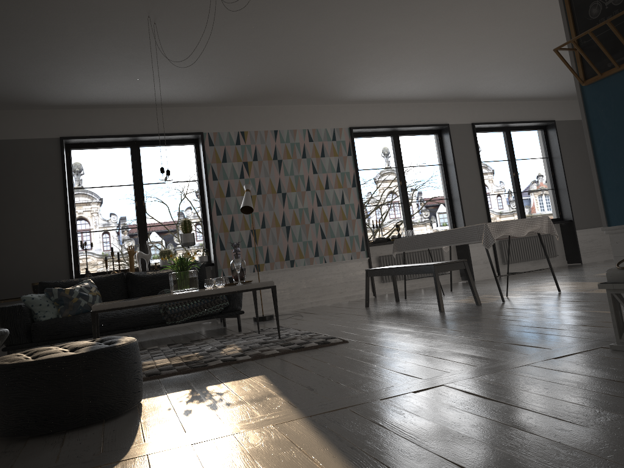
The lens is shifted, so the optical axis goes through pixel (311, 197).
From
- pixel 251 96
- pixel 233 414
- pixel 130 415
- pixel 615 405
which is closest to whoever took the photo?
pixel 615 405

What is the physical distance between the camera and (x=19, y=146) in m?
6.76

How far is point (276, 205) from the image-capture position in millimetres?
7783

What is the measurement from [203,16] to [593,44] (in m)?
3.37

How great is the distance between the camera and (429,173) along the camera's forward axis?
4536cm

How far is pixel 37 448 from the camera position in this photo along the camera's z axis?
2225 mm

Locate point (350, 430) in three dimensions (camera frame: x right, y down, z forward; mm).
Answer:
(138, 834, 1927)

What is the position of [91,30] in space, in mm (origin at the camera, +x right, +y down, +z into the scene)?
(-2044, -1544, 5003)

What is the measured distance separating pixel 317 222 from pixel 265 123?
1.64 metres

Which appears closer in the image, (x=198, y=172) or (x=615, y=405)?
(x=615, y=405)

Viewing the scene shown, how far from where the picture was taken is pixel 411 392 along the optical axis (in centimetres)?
233

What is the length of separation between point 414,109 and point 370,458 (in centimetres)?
771

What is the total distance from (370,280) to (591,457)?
263 inches

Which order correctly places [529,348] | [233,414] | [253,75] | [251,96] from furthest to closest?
[251,96], [253,75], [529,348], [233,414]

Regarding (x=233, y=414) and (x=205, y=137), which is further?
(x=205, y=137)

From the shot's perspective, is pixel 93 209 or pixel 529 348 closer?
pixel 529 348

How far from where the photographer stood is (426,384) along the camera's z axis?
243 cm

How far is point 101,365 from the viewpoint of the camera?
2519 millimetres

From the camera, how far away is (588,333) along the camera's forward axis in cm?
315

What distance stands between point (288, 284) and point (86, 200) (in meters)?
31.8

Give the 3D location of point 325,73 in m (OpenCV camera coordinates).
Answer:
(0.18, -1.59, 6.93)

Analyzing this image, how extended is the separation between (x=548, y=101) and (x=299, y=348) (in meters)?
7.99

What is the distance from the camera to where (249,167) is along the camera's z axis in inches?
305
